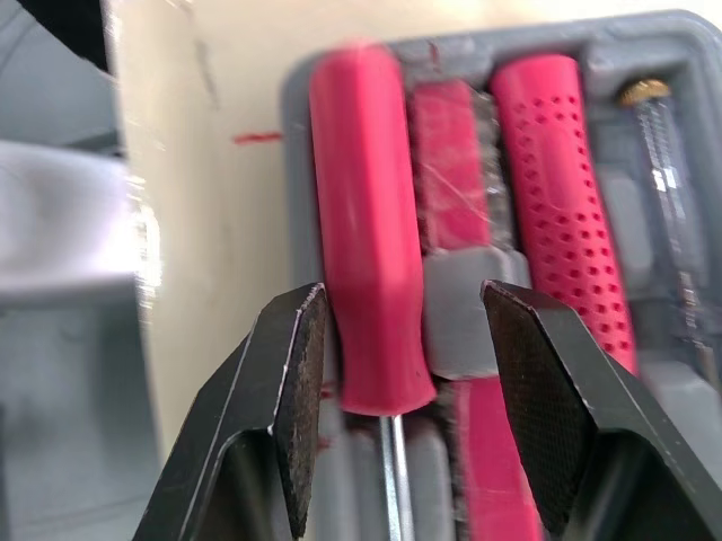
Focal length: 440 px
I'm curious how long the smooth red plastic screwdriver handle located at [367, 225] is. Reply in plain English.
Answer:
Measured along its longest side, the smooth red plastic screwdriver handle located at [367, 225] is about 8.4 centimetres.
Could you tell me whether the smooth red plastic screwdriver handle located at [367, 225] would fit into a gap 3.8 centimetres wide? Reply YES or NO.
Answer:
YES
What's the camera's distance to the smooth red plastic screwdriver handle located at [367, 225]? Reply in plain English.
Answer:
From the viewpoint of this photo, the smooth red plastic screwdriver handle located at [367, 225] is 9.8 centimetres away.
